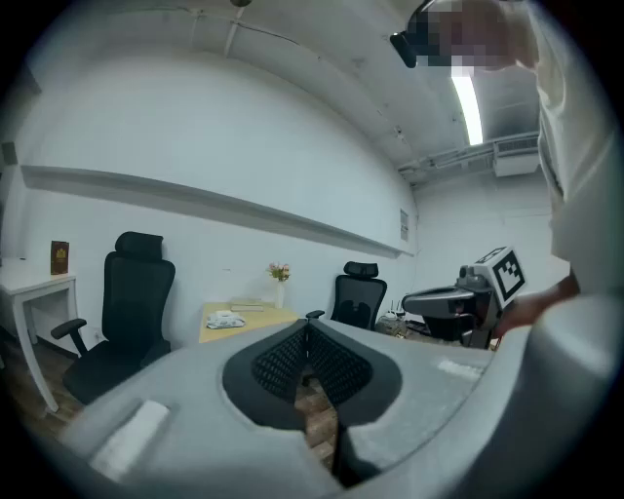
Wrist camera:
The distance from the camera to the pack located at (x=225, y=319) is 66 cm.
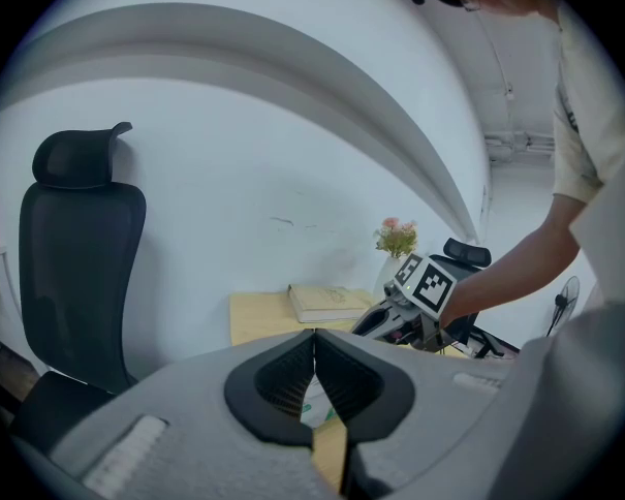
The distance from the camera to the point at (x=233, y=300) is 43 cm.
